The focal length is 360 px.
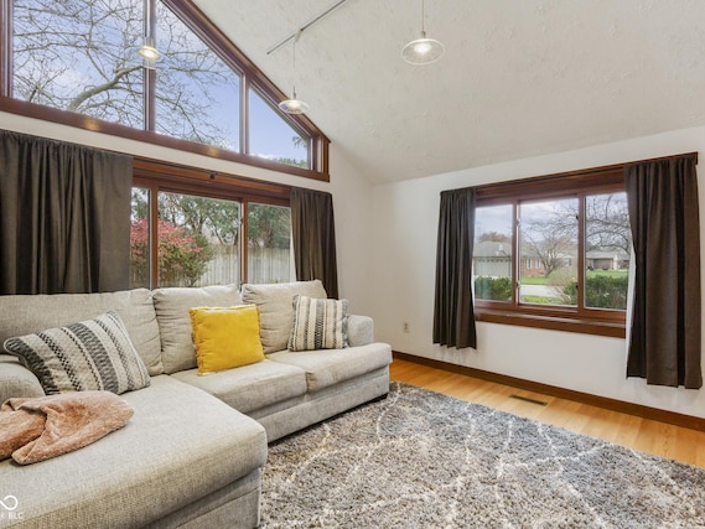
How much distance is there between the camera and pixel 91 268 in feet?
8.23

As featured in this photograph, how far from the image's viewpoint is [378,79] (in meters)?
2.99

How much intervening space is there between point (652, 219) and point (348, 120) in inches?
106

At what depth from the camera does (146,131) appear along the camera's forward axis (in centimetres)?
280

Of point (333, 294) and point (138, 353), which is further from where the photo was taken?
point (333, 294)

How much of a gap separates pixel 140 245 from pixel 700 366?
417 cm

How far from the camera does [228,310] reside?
256 cm

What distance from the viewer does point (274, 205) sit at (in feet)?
12.0

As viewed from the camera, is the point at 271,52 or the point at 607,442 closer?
the point at 607,442

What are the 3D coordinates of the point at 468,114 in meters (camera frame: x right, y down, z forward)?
(1.01, -1.29, 3.06)

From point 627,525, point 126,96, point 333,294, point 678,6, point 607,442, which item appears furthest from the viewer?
point 333,294

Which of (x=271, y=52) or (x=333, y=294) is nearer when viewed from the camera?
(x=271, y=52)

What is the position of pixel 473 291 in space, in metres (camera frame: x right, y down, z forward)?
(1.27, 0.28, 3.70)

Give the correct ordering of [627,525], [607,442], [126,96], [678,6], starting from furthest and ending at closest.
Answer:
1. [126,96]
2. [607,442]
3. [678,6]
4. [627,525]

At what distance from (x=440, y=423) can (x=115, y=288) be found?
2487 mm

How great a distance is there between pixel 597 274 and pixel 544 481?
190cm

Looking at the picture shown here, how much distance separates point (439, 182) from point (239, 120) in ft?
6.98

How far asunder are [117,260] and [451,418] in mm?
2658

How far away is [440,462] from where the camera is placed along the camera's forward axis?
6.71ft

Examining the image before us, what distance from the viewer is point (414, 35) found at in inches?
100

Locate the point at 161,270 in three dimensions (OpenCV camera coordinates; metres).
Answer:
(-1.53, 0.05, 2.96)

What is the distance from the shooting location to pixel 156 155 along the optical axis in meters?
2.84

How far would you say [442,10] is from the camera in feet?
7.68
